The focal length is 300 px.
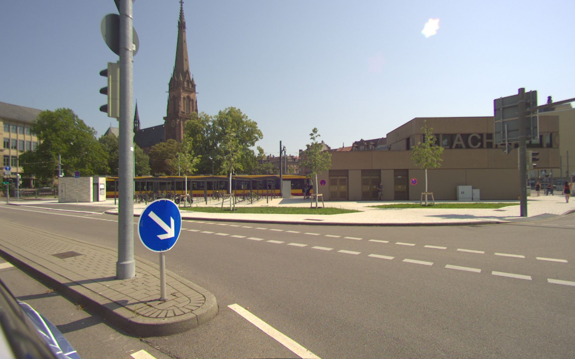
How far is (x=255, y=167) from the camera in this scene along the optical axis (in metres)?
76.7

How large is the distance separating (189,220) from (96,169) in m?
74.1

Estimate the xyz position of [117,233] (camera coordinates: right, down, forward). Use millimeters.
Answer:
(-5270, 1694, 9497)

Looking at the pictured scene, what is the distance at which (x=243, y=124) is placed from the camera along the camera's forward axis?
72377mm

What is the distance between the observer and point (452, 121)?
90.1 ft

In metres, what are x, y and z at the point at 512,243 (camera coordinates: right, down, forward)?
(5.69, 1.56, 7.40)

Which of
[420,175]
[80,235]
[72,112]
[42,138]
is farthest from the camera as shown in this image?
[72,112]

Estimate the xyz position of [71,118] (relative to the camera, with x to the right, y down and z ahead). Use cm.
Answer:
(-5236, -1448, 7401)

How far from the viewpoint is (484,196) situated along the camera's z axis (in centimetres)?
2719

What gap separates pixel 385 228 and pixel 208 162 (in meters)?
66.0

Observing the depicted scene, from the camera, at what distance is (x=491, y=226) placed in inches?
428

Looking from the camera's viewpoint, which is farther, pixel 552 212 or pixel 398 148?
pixel 398 148

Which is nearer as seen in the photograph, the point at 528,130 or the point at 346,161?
the point at 528,130

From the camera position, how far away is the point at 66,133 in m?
70.6

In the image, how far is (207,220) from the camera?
44.1 feet

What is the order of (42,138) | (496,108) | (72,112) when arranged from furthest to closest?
1. (72,112)
2. (42,138)
3. (496,108)

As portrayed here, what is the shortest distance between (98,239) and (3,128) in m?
96.0

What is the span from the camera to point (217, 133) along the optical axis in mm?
77545

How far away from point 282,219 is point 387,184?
57.3 ft

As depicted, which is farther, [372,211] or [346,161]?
[346,161]

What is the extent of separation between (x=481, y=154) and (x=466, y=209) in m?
12.6

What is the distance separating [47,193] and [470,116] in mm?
86870

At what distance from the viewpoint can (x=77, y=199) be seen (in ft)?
110
